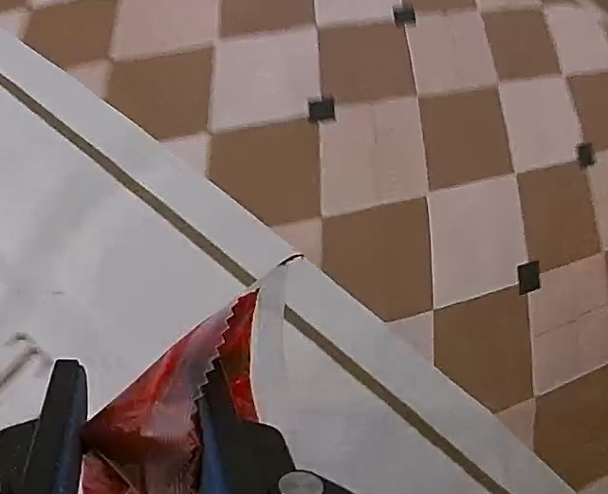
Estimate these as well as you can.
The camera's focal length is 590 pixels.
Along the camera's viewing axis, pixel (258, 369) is 8.5 inches out.
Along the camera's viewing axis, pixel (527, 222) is 10.3 inches out.
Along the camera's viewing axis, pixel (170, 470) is 4.0 inches out.
